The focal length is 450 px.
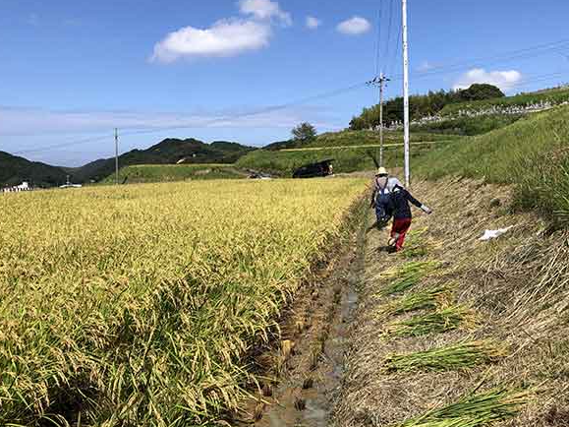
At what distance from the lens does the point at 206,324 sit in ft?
13.4

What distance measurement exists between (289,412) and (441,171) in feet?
57.2

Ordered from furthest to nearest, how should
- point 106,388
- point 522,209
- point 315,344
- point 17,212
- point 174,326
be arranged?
1. point 17,212
2. point 522,209
3. point 315,344
4. point 174,326
5. point 106,388

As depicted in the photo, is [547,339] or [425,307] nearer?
[547,339]

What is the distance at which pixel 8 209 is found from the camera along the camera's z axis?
13.3 m

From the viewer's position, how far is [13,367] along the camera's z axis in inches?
113

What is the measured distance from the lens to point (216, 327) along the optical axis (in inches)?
156

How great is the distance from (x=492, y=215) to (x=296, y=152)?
6283 centimetres

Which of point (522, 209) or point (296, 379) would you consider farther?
point (522, 209)

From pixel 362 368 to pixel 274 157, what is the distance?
66.6 m

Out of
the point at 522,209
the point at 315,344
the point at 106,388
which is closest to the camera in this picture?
the point at 106,388

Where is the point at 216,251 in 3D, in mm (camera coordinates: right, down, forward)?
(-955, 532, 6283)

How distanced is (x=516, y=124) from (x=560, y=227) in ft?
51.4

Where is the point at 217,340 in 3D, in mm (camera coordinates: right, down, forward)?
(-557, 1059, 3729)

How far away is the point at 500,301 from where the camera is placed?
465 cm

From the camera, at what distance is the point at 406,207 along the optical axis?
9096 millimetres

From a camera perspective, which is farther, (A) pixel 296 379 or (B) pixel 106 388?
(A) pixel 296 379

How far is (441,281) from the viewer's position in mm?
5990

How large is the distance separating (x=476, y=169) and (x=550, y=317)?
32.5 feet

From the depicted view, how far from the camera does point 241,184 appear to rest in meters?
33.8

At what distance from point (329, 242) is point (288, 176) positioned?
50181 mm

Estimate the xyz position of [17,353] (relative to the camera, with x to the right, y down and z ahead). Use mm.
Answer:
(-1803, 944, 3020)

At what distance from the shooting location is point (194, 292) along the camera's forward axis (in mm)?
4930
